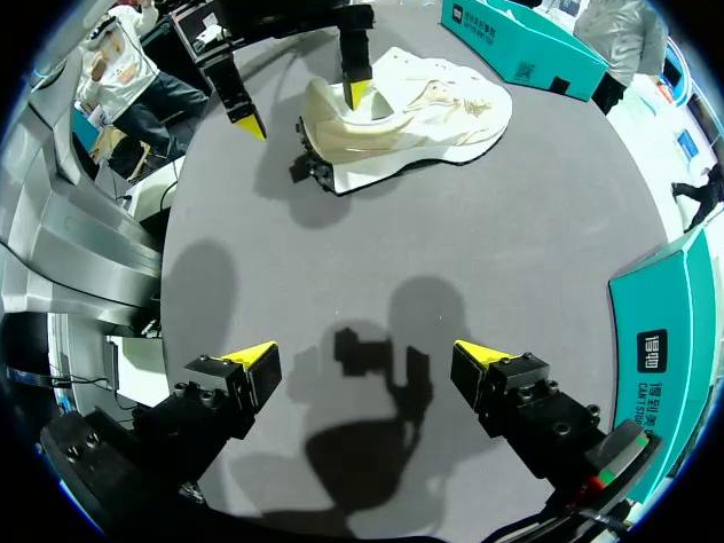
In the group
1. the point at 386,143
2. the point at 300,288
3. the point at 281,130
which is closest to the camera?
the point at 386,143

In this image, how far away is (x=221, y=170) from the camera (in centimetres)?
29.5

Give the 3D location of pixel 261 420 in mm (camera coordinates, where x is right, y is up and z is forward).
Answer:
(-108, -163, 210)

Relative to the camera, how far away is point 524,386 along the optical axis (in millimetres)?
61

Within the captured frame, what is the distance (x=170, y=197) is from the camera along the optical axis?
1.871 feet

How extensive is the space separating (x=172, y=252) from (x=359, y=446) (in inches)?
13.46

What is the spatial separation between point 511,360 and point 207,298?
0.296 meters

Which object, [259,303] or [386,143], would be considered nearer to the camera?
[386,143]

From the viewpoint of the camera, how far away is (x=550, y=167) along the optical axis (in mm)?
249

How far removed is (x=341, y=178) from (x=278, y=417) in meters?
0.263

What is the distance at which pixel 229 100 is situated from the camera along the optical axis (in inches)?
5.45

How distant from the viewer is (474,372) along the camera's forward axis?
0.277 ft

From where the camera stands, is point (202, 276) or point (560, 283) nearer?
point (560, 283)

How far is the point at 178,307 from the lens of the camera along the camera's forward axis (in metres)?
0.250

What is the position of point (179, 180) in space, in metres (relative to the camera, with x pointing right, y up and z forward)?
(-0.311, 0.149, 0.304)

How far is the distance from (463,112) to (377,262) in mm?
189

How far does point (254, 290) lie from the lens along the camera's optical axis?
0.806ft

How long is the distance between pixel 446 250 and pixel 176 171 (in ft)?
2.842

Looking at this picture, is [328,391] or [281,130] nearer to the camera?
[328,391]

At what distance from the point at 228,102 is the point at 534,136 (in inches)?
15.93

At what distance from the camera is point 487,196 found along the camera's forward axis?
24.7 cm

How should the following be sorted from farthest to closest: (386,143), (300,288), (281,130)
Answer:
(281,130), (300,288), (386,143)

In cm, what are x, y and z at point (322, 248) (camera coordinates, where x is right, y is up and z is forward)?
(-4.1, 2.4, 25.0)
